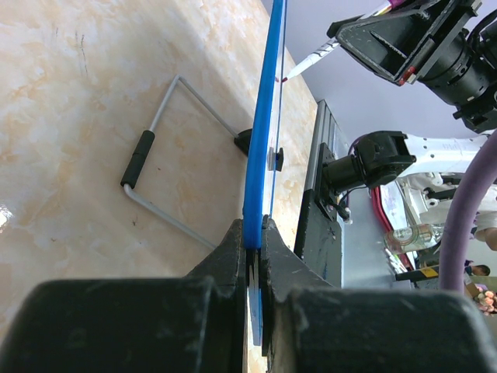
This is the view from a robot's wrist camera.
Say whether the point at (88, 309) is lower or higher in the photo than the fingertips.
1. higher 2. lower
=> 2. lower
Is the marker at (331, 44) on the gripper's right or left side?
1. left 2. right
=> 2. right
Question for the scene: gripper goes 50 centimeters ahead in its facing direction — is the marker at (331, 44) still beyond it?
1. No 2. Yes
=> 1. No
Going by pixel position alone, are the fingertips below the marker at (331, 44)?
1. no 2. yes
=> 2. yes
